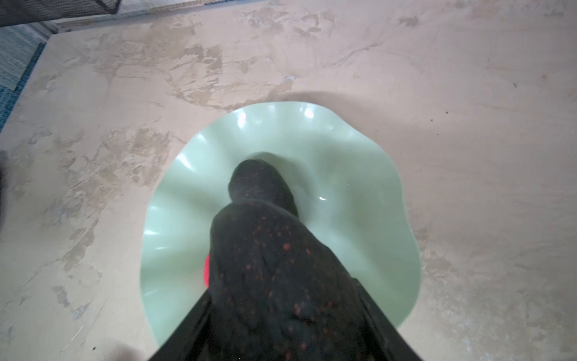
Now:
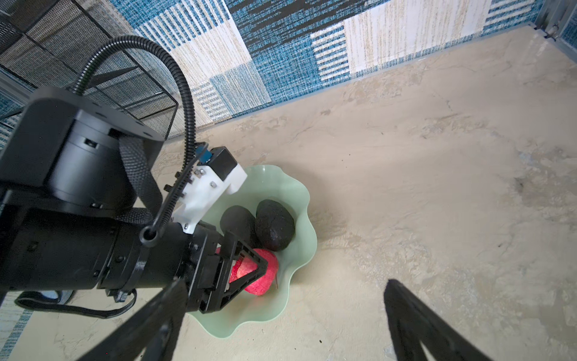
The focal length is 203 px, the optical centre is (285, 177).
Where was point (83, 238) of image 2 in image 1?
moved
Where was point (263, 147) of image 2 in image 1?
[289, 64]
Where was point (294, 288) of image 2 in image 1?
hidden
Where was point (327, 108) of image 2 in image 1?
[413, 13]
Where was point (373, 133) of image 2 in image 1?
[496, 81]
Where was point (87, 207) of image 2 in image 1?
moved
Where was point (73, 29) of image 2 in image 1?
out of view
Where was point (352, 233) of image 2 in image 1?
[436, 253]
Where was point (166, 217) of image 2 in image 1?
moved
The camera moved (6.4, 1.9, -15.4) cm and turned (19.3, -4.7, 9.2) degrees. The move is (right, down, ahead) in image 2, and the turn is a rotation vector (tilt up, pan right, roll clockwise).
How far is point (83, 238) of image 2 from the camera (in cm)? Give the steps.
In image 1: it moved, so can't triangulate
Estimated depth ≈ 14.0 cm
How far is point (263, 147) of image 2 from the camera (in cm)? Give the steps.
In image 1: (289, 64)
Lens distortion: small, but non-square pixels can throw off triangulation
Estimated depth ≈ 46.7 cm
